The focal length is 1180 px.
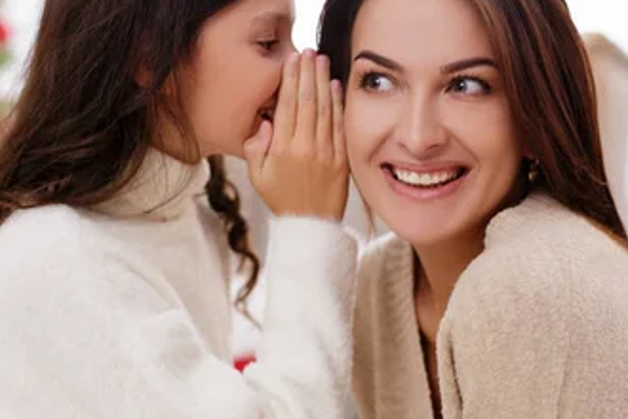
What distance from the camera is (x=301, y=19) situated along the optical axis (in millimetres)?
3493

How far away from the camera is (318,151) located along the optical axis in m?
1.32

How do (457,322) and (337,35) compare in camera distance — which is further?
(337,35)

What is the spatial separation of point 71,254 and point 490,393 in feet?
1.48

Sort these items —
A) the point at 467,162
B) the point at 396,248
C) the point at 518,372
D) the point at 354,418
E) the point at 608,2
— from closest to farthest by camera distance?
the point at 518,372 < the point at 467,162 < the point at 396,248 < the point at 354,418 < the point at 608,2

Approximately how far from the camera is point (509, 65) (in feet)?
3.96

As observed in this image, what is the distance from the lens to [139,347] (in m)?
1.18

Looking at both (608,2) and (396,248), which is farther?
(608,2)

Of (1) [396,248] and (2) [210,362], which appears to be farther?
(1) [396,248]

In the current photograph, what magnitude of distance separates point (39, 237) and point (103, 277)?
0.27ft

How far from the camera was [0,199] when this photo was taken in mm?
1329

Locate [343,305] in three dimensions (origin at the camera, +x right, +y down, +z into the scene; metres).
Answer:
(0.03, 0.10, 1.27)

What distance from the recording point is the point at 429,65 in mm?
1237

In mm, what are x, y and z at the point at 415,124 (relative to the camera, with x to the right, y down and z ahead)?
(106, -88, 1228)

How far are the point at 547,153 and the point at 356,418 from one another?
103 cm

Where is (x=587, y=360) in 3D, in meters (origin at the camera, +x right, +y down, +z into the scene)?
(0.24, 0.14, 1.06)

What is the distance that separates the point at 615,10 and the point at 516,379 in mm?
2325

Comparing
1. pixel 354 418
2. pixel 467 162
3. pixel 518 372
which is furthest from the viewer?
pixel 354 418

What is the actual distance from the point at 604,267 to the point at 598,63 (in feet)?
4.62

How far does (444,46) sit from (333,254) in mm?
252

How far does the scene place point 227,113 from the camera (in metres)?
1.38

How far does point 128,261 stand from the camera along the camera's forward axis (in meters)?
1.29

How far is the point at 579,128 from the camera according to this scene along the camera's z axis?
4.11ft
